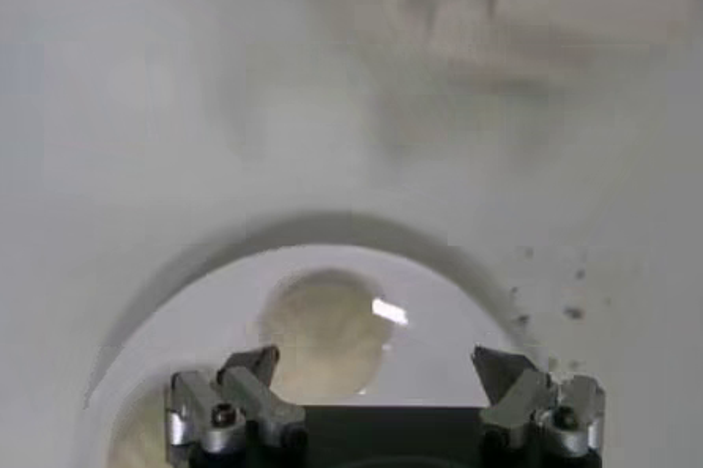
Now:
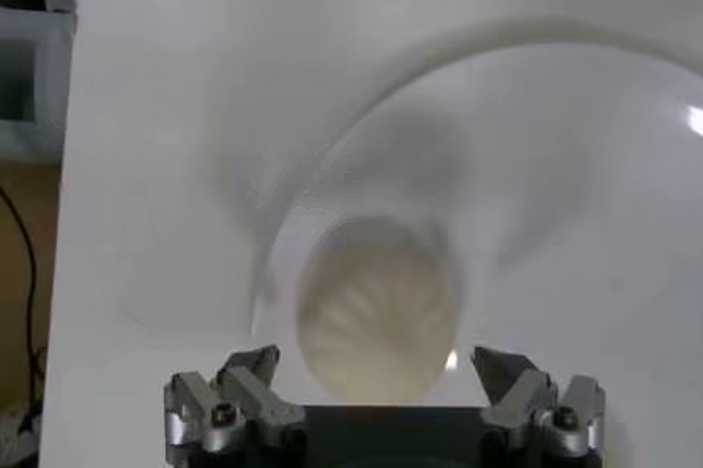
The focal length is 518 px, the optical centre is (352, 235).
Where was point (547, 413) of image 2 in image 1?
on the gripper
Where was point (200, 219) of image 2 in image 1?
[42, 348]
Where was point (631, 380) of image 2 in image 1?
out of view
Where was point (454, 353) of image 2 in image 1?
hidden
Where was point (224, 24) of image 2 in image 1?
[77, 183]
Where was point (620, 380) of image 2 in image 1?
out of view
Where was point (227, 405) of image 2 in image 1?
on the gripper
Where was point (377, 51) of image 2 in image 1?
[207, 215]
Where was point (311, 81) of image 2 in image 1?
[149, 236]
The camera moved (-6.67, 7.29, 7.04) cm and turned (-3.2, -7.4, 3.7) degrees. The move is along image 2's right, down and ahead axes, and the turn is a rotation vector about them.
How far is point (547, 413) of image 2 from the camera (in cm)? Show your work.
Same point in image 1: it moves with the camera, so can't triangulate
Depth by eye ≈ 16.0 cm
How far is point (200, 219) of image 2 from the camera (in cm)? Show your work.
Same point in image 1: (42, 348)
Lens distortion: small
Corrected for the turn = (42, 348) rotated by (3.2, 7.4, -3.7) degrees = (136, 328)
Disparity in y = 328 - 219 = 109 px
Pixels from centre = 328 - 235 = 93 px
Depth = (focal length * move down - pixels from centre * move ahead) / disparity = (518 * 7.29 - 93 * 7.04) / 109 = (3776.22 - 654.72) / 109 = 3121.5 / 109 = 28.6 cm
